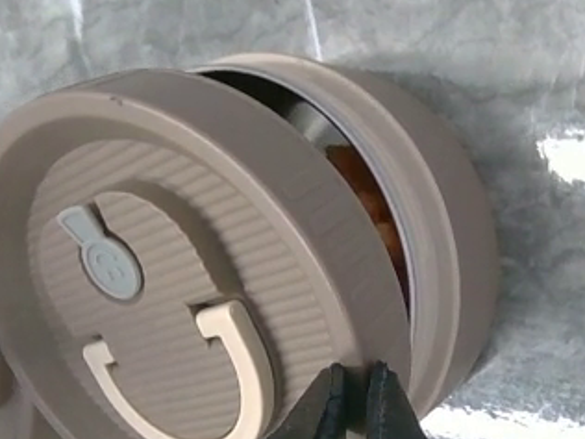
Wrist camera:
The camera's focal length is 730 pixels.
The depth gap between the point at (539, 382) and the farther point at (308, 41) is 33 millimeters.
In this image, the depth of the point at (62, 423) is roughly 201 millimeters.
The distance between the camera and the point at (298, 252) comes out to 136 millimeters.
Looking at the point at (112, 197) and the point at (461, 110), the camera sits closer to the point at (112, 197).
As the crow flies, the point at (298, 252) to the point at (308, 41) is 115 millimeters.
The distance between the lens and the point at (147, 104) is 144 millimeters.
